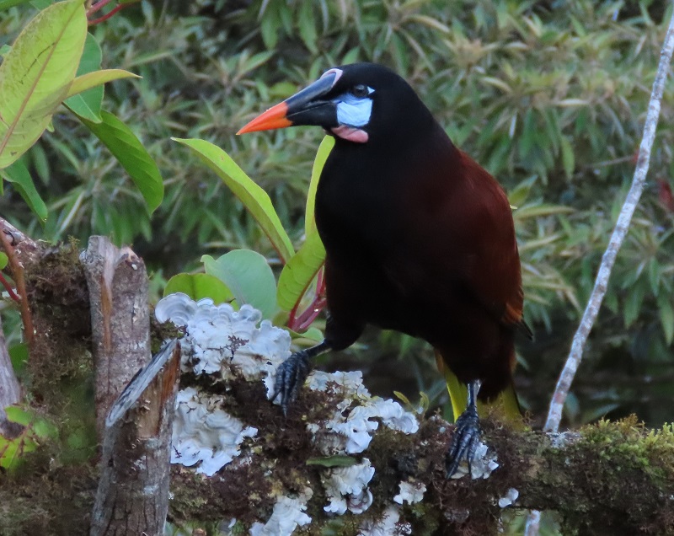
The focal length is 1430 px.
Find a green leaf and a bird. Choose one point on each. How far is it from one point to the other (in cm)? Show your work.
Green leaf: pixel (244, 193), depth ~ 98.9 cm
Bird: pixel (409, 241), depth ~ 100.4 cm
Gap in the image plane ~ 11.9 cm
Depth gap = 100.4 - 98.9 = 1.5 cm
Total distance = sqrt(gap in the image plane**2 + depth gap**2) = sqrt(11.9**2 + 1.5**2) = 12.0 cm
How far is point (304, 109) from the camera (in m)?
1.014
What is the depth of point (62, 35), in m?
0.763
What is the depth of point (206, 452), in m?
0.873
